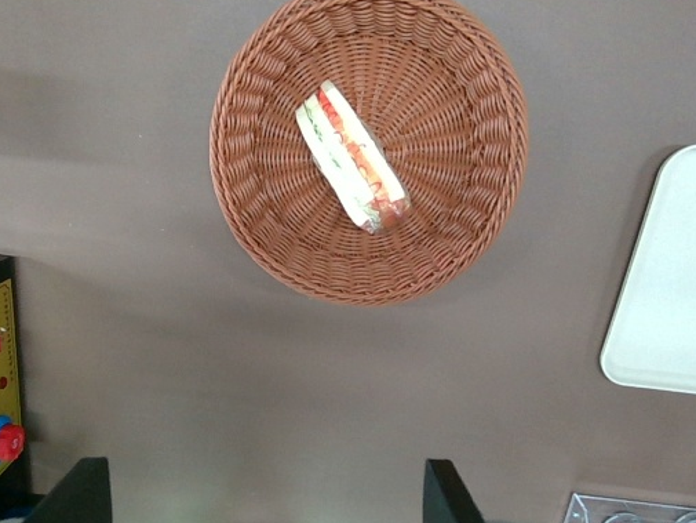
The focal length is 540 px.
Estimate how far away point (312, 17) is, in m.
0.465
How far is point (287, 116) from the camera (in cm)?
52.8
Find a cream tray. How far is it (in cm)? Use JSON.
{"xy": [687, 273], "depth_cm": 56.5}
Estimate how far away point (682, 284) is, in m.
0.569
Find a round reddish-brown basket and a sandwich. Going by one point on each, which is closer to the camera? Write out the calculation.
Round reddish-brown basket: pixel (280, 233), depth: about 55.8 cm
Sandwich: pixel (352, 159), depth: about 45.8 cm
Comparison: 45.8 < 55.8
Answer: sandwich
